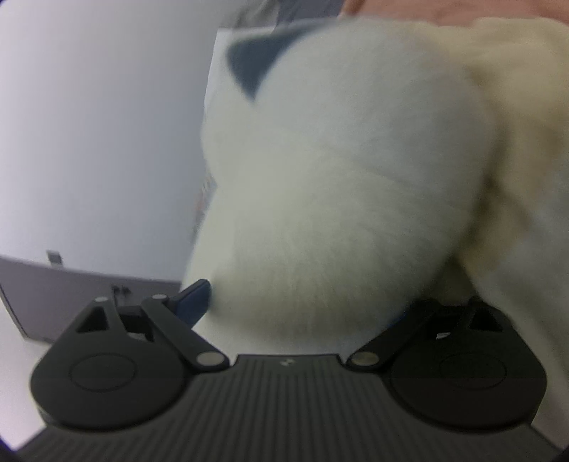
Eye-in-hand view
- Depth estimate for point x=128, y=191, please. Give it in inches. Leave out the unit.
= 40.7
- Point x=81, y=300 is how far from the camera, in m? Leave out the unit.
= 1.204
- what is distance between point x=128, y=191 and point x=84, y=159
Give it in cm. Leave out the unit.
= 26.9
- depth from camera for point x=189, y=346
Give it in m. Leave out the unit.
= 0.061
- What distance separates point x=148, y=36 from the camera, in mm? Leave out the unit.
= 729
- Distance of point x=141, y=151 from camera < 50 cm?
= no
